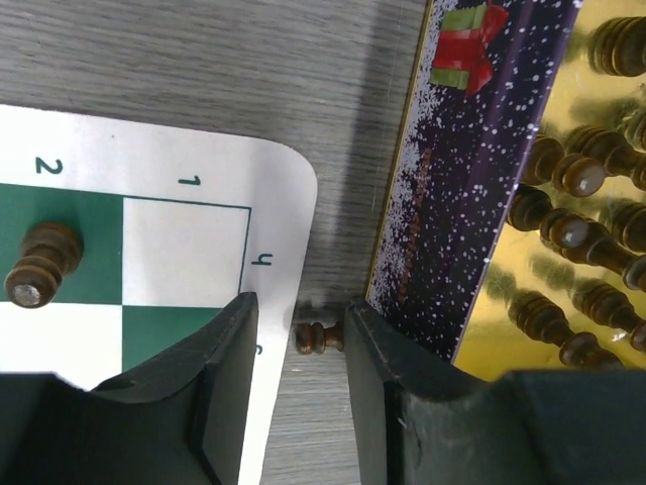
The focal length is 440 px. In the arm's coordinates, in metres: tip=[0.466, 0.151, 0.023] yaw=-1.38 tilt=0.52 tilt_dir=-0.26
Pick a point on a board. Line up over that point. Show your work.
Board: at (185, 202)
Spot straight below the gripper: (293, 291)
Offset right in the picture ≈ -0.034 m
Offset up in the picture ≈ 0.036 m
Picture right, in the arm's axes = (cos(yaw), sin(yaw)) = (cos(-1.38), sin(-1.38)) = (0.190, -0.982)
Picture up, in the arm's axes = (-sin(yaw), cos(yaw)) = (0.982, 0.190)
Move = offset right × picture right + offset up × picture up = -0.034 × (0.190, -0.982) + 0.036 × (0.982, 0.190) = (0.029, 0.040) m
Goal = tip + move = (0.466, 0.151) + (0.029, 0.040) = (0.495, 0.191) m
Length of the move = √(0.029² + 0.040²) = 0.049 m
Lined up before moving (within 0.02 m)? 0.049 ≥ 0.02, so no
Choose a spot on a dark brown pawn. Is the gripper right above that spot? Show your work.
Dark brown pawn: at (51, 245)
Spot straight below the gripper: (293, 291)
Offset right in the picture ≈ -0.070 m
Offset up in the picture ≈ 0.030 m
Picture right, in the arm's axes = (cos(yaw), sin(yaw)) = (cos(-1.38), sin(-1.38)) = (0.190, -0.982)
Picture up, in the arm's axes = (-sin(yaw), cos(yaw)) = (0.982, 0.190)
Move = offset right × picture right + offset up × picture up = -0.070 × (0.190, -0.982) + 0.030 × (0.982, 0.190) = (0.016, 0.074) m
Goal = tip + move = (0.466, 0.151) + (0.016, 0.074) = (0.482, 0.225) m
Length of the move = √(0.016² + 0.074²) = 0.076 m
Lined up (within 0.02 m)? 0.076 ≥ 0.02, so no
